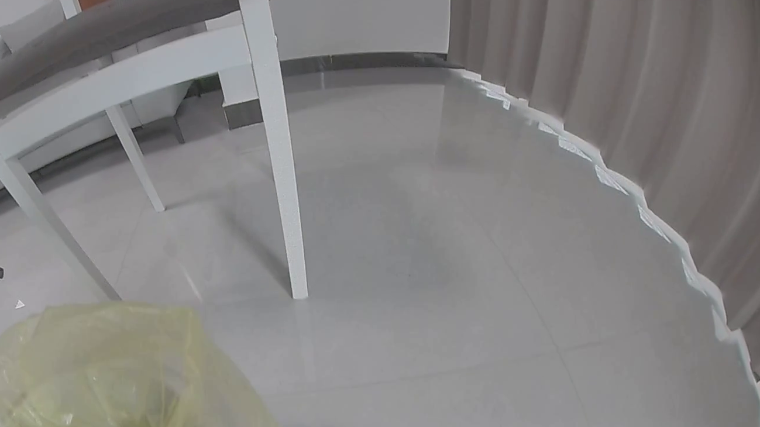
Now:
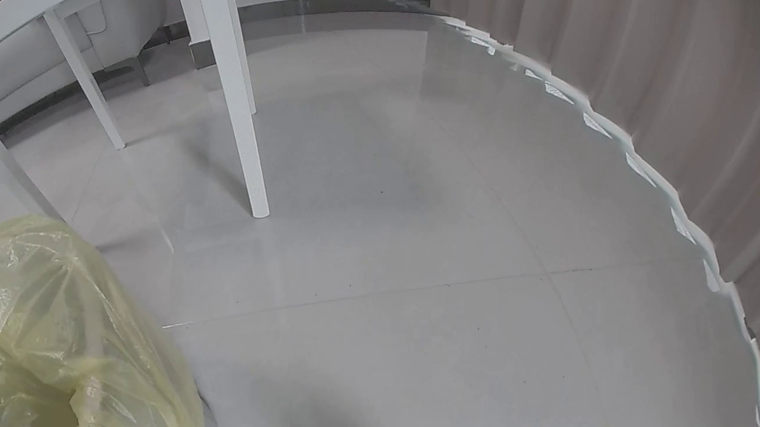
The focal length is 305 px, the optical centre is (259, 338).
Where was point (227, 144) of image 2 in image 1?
[263, 217]
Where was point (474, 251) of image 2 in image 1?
[492, 332]
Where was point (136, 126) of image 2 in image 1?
[174, 188]
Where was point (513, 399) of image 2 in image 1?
out of view
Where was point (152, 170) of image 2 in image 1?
[192, 238]
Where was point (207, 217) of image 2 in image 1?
[248, 294]
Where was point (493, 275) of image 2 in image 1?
[508, 355]
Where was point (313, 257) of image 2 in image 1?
[347, 340]
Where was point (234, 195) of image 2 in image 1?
[271, 271]
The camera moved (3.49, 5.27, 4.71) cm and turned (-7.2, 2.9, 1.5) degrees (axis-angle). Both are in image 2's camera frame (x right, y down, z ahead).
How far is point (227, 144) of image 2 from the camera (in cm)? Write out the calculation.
In image 1: (263, 217)
Lens distortion: too large to triangulate
Depth ≈ 56.2 cm
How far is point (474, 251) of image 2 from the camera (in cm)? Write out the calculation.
In image 1: (492, 332)
Lens distortion: too large to triangulate
Depth ≈ 36.4 cm
